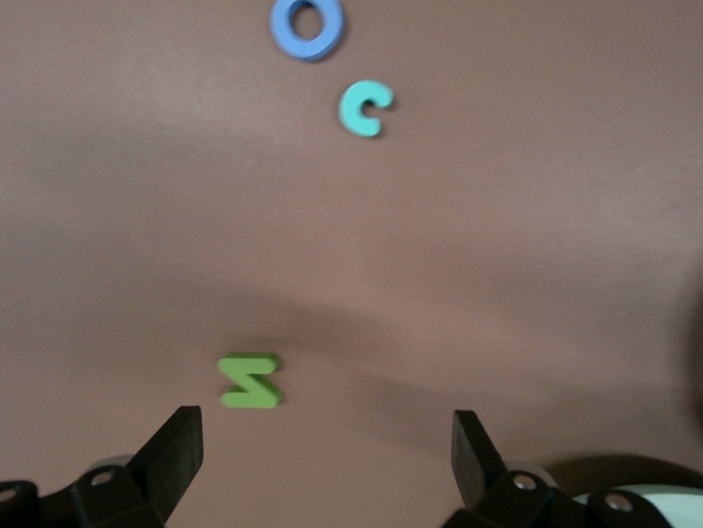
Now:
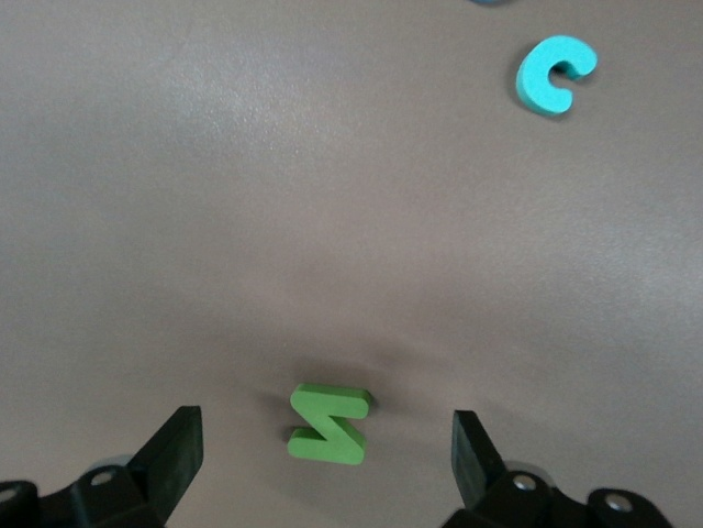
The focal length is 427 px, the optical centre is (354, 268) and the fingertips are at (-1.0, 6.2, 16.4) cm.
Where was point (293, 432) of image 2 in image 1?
[224, 389]
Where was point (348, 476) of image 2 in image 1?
[266, 417]
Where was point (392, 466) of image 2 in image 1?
[301, 407]
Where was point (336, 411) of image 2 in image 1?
[252, 370]
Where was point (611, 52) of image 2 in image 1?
[400, 89]
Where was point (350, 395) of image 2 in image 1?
[261, 357]
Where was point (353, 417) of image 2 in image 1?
[264, 373]
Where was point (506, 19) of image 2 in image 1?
[325, 70]
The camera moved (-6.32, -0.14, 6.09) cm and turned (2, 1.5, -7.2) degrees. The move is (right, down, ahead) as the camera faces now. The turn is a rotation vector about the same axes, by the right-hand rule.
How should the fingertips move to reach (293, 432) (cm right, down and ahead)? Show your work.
Match in image 1: (224, 389)
Lens distortion: small
Corrected for the turn = (224, 389) rotated by (-2, -1.5, 7.2) degrees = (195, 388)
Parallax in x = 195 - 293 = -98 px
Pixels from centre = 195 - 354 = -159 px
Depth = (focal length * move right - pixels from centre * move ahead) / parallax = (427 * (-6.32) - (-159) * 6.09) / (-98) = (-2698.64 - (-968.31)) / (-98) = -1730.33 / (-98) = 17.7 cm
Right of the camera = (x - centre x) * depth / focal length = (293 - 354) * 17.7 / 427 = -2.5 cm
Down from the camera = (y - centre y) * depth / focal length = (432 - 268) * 17.7 / 427 = 6.8 cm
From the fingertips = (right, down, depth) - fingertips = (-2.5, 6.8, 17.7) - (-1.0, 6.2, 16.4) = (-1.5, 0.6, 1.3) cm
Between the fingers? maybe
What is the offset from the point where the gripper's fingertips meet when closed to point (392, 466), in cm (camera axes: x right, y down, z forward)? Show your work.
Match in image 1: (301, 407)
Lens distortion: small
Corrected for the turn = (301, 407) rotated by (-2, -1.5, 7.2) degrees = (271, 416)
Parallax in x = 271 - 392 = -121 px
Pixels from centre = 271 - 354 = -83 px
Depth = (focal length * move right - pixels from centre * move ahead) / parallax = (427 * (-6.32) - (-83) * 6.09) / (-121) = (-2698.64 - (-505.47)) / (-121) = -2193.17 / (-121) = 18.1 cm
Right of the camera = (x - centre x) * depth / focal length = (392 - 354) * 18.1 / 427 = 1.6 cm
Down from the camera = (y - centre y) * depth / focal length = (466 - 268) * 18.1 / 427 = 8.4 cm
From the fingertips = (right, down, depth) - fingertips = (1.6, 8.4, 18.1) - (-1.0, 6.2, 16.4) = (2.6, 2.2, 1.7) cm
Between the fingers? no
